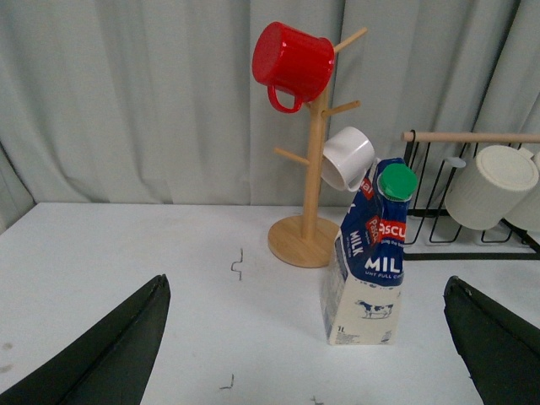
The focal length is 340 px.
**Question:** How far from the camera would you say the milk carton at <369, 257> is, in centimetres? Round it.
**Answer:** 30 centimeters, roughly.

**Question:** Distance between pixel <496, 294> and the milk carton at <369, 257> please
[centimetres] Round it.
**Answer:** About 27 centimeters, straight-line.

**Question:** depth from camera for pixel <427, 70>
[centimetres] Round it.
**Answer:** Around 48 centimeters.

